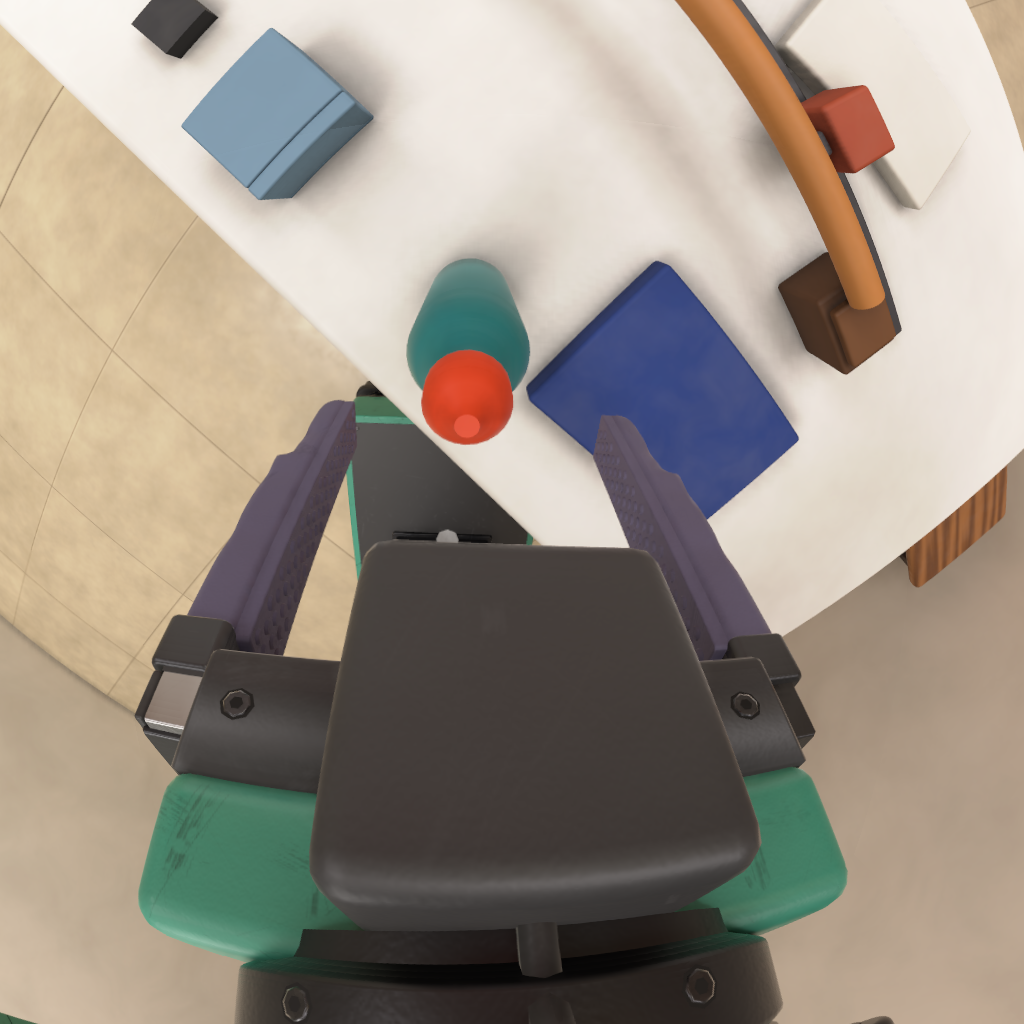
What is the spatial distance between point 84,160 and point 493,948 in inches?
58.15

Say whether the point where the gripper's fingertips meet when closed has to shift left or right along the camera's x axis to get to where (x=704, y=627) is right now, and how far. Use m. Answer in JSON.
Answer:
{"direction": "right", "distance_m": 0.048}

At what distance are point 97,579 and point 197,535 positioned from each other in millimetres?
585

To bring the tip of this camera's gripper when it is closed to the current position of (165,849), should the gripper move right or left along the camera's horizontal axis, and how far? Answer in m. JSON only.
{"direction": "left", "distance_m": 0.025}

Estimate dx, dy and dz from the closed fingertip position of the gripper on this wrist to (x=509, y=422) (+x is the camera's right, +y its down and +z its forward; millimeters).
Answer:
(9, -43, 228)

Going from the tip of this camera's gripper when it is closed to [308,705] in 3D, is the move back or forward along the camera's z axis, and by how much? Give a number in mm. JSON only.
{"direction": "back", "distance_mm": 110}

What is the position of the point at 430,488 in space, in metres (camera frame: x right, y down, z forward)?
(-0.163, -0.047, 1.006)

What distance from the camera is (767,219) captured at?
1.000 feet

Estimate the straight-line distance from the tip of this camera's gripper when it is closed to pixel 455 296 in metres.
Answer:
0.075

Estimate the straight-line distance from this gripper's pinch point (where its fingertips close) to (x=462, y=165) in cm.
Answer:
23.2

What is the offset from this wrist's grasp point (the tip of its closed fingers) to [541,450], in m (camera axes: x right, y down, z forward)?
(0.035, -0.022, 0.244)

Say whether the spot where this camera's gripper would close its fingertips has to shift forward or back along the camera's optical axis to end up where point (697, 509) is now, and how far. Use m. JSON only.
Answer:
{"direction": "back", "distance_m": 0.044}

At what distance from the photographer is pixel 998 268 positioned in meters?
0.309

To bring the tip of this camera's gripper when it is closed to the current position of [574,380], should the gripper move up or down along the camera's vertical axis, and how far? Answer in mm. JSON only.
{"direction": "up", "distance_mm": 65}

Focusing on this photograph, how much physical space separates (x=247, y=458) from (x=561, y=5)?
4.040 feet

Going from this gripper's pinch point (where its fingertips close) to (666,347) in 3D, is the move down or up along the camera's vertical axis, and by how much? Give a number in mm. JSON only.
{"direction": "up", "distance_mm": 89}

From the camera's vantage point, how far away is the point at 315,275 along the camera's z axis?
0.313 metres

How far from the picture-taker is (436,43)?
0.226 m

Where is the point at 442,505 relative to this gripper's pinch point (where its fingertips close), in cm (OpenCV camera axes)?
(-13.1, 1.4, 86.6)

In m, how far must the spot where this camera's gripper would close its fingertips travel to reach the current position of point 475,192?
0.224
